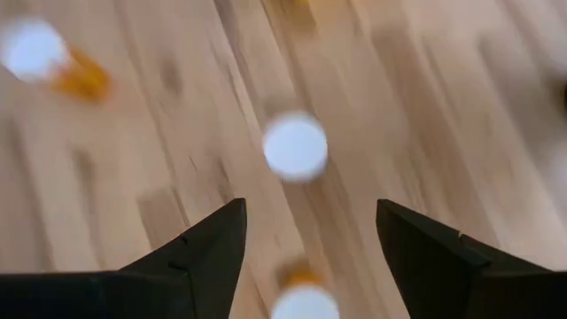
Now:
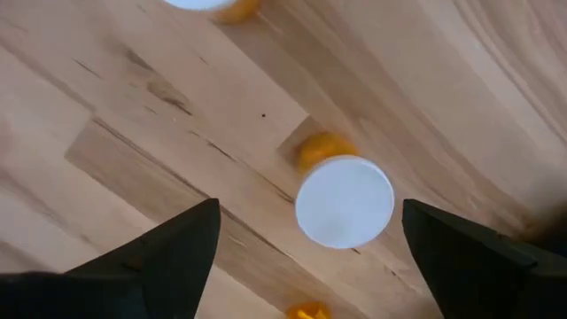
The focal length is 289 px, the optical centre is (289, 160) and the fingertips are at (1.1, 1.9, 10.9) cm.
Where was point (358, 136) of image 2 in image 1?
[329, 277]
